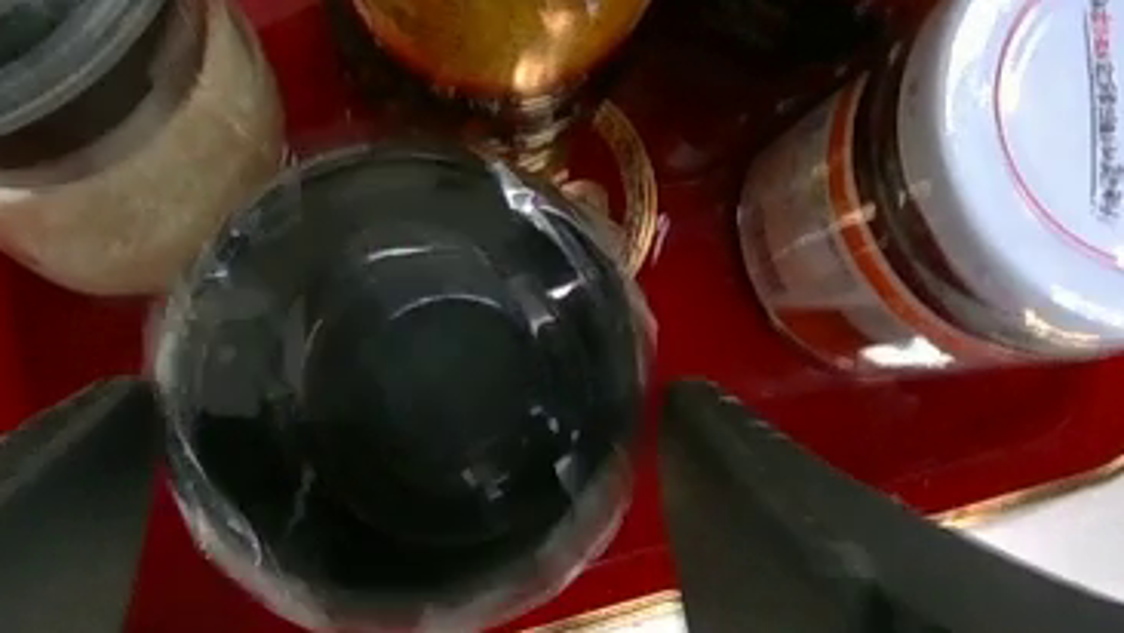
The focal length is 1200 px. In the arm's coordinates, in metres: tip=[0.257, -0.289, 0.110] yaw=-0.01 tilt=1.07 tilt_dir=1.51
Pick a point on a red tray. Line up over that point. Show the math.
Red tray: at (962, 444)
Going straight down, the gripper lands at: (399, 408)
Error right in the image ~ 0.122 m
Error up in the image ~ -0.001 m
Image right, in the arm's axes = (cos(yaw), sin(yaw)) = (cos(-0.01), sin(-0.01)) = (1.000, -0.010)
Image up, in the arm's axes = (-sin(yaw), cos(yaw)) = (0.010, 1.000)
Move = error right * image right + error up * image up = 0.122 * (1.000, -0.010) + (-0.001) * (0.010, 1.000) = (0.122, -0.002) m
Goal = tip + move = (0.257, -0.289) + (0.122, -0.002) = (0.379, -0.291) m
Length of the move = sqrt(0.122**2 + (-0.002)**2) = 0.122 m
Lined up before the move (within 0.02 m)? 0.122 >= 0.02, so no
